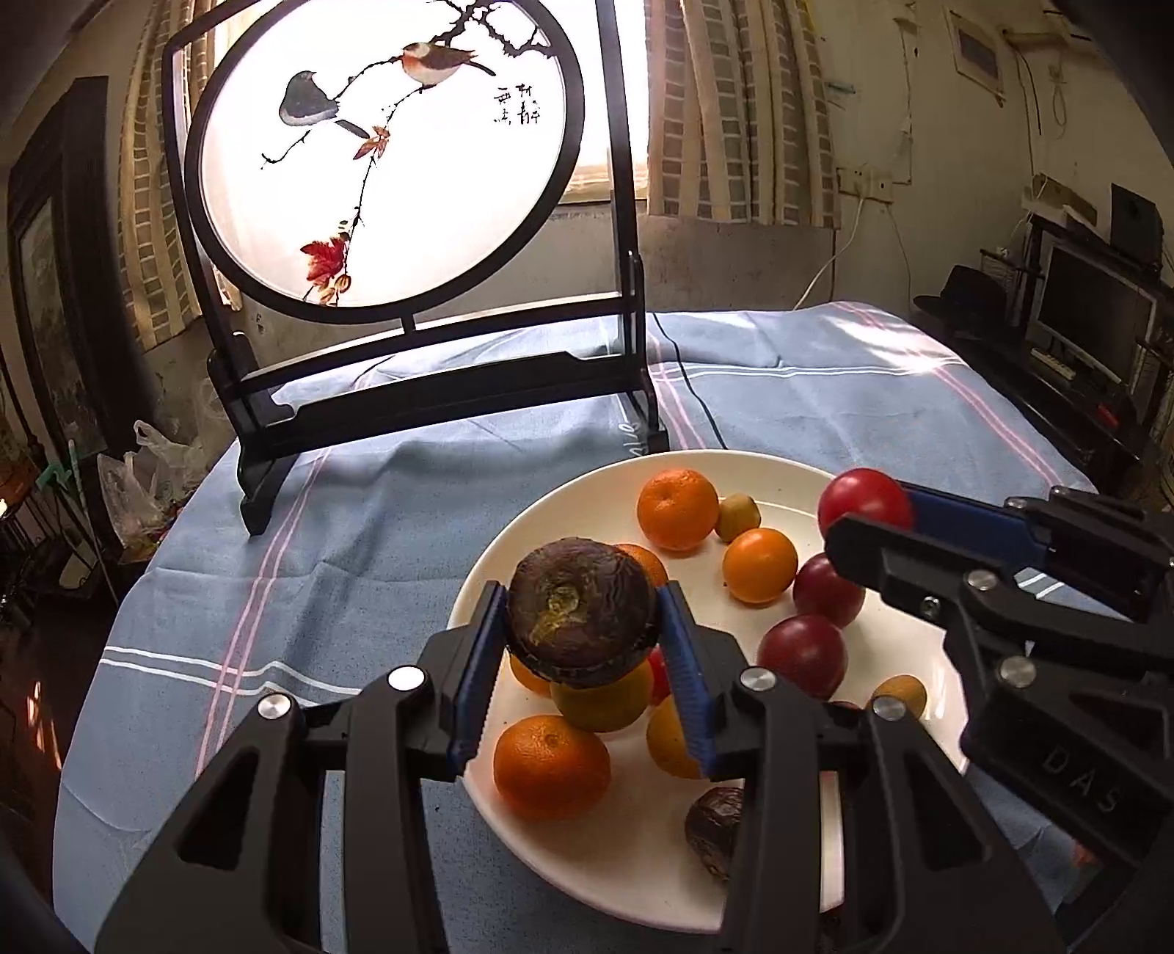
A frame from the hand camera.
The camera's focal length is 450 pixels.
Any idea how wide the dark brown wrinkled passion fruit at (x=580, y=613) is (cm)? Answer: ~3.7 centimetres
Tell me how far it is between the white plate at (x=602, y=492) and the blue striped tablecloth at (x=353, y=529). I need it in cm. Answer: ~17.2 centimetres
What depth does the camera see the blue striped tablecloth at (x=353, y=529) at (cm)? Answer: ~28.1 centimetres
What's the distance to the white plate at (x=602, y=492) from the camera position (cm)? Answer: ~26.3 centimetres
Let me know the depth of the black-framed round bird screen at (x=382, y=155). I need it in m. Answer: ~0.225 metres
